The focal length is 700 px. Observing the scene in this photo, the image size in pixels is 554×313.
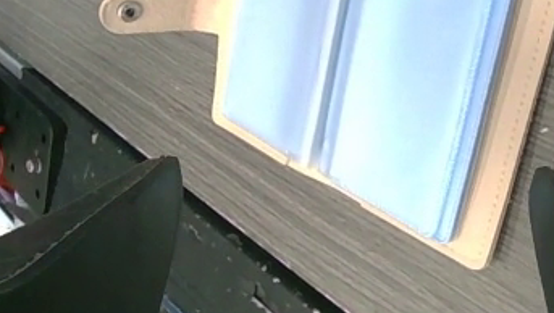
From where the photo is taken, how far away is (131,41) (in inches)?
15.39

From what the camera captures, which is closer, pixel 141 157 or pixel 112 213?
pixel 112 213

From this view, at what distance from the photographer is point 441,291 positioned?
0.254 m

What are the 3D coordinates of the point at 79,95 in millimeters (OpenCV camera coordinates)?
(-119, -38, 443)

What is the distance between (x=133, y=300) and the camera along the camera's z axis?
128mm

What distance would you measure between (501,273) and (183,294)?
0.196m

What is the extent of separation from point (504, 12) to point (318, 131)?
93 mm

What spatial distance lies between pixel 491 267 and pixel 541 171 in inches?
4.16

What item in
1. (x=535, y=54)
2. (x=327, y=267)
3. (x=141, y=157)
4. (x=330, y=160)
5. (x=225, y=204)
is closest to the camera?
(x=535, y=54)

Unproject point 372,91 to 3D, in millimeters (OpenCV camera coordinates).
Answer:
(35, -24, 253)

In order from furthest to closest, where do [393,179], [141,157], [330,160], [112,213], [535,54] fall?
[141,157], [330,160], [393,179], [535,54], [112,213]

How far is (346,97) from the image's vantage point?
26.3 cm

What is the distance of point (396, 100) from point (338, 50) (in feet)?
0.111

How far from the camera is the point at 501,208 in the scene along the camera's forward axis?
0.224 meters

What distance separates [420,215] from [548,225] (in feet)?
0.369

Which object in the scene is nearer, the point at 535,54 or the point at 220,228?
the point at 535,54

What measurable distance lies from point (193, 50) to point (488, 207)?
179mm

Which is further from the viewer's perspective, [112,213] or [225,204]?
[225,204]

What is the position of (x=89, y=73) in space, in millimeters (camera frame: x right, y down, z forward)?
(-110, -50, 431)

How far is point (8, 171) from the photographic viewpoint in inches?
20.03

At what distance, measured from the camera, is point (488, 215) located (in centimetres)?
22.7

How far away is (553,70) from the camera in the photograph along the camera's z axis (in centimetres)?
20.8

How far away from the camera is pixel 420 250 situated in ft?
0.848
